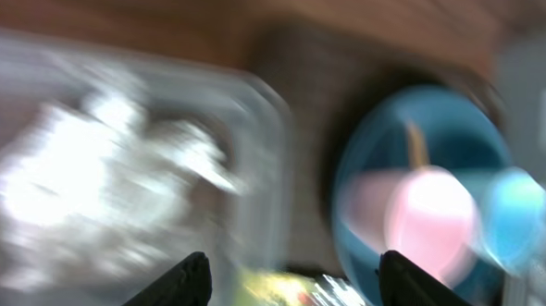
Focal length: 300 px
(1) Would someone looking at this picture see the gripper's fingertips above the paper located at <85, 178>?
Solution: No.
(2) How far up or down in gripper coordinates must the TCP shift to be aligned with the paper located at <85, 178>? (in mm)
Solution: Move the gripper 28 mm down.
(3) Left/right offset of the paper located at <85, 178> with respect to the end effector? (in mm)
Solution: 140 mm to the left, more or less.
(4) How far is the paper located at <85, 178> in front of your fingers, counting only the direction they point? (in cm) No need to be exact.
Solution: Still 11 cm.
